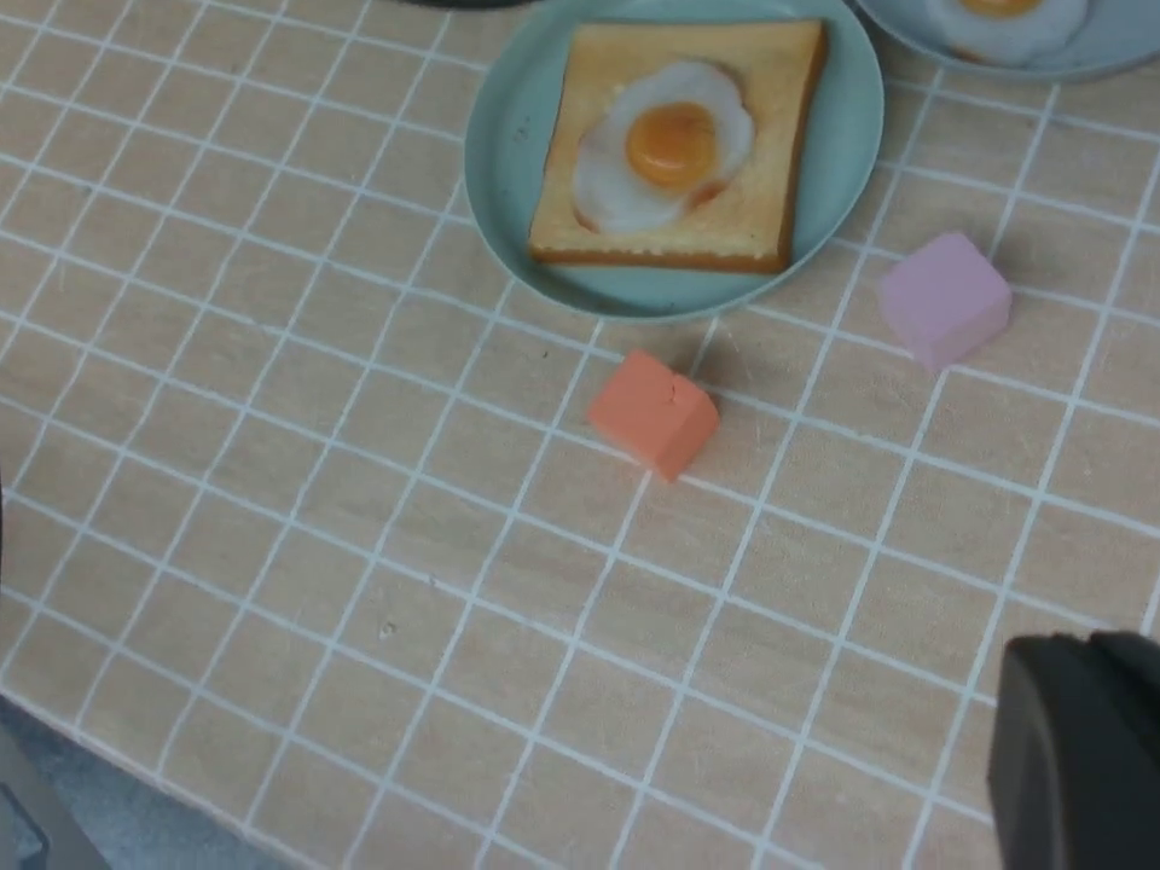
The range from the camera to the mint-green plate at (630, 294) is 47 cm.
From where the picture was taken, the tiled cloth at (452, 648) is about 45 cm away.
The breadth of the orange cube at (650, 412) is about 5 cm.
